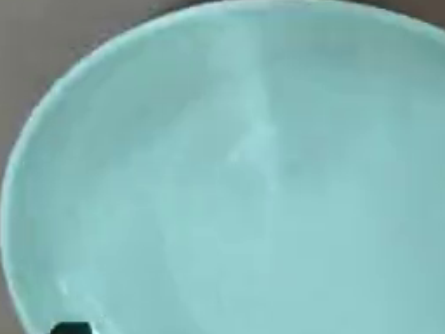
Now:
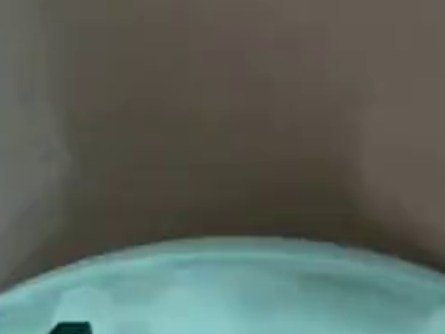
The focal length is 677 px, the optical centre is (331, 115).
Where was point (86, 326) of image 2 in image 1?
on the gripper
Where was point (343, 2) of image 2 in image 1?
out of view
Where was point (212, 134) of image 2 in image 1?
out of view
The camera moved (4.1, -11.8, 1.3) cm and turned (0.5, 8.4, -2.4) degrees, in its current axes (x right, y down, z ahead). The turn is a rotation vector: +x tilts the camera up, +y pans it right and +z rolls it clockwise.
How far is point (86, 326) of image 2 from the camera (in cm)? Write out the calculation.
In image 1: it moves with the camera, so can't triangulate
Depth ≈ 13.7 cm
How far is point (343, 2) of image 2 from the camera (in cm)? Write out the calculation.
In image 1: out of view, so can't triangulate
Depth ≈ 13.1 cm
